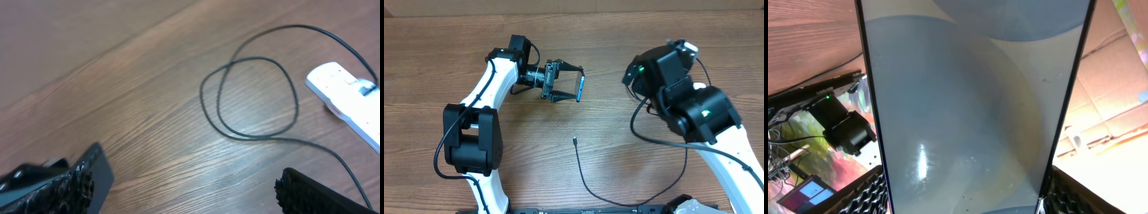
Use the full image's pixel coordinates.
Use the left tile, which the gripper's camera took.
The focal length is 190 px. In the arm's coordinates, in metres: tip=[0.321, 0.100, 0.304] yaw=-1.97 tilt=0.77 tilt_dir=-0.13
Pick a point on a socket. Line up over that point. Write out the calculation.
Socket: at (350, 101)
Where the gripper would land: (227, 169)
Gap right in the image ≈ 0.208 m
Gap up in the image ≈ 0.108 m
Image right, in the arm's axes = (cos(yaw), sin(yaw)) = (cos(-1.97), sin(-1.97)) = (-0.389, -0.921)
Image up, in the arm's axes = (-sin(yaw), cos(yaw)) = (0.921, -0.389)
Move = gap right * image right + gap up * image up = 0.208 * (-0.389, -0.921) + 0.108 * (0.921, -0.389) = (0.019, -0.234) m
New position = tip + move = (0.321, 0.100) + (0.019, -0.234) = (0.340, -0.134) m
Distance to move = sqrt(0.019^2 + (-0.234)^2) = 0.235 m
Already lined up (within 0.02 m)? 0.235 >= 0.02, so no
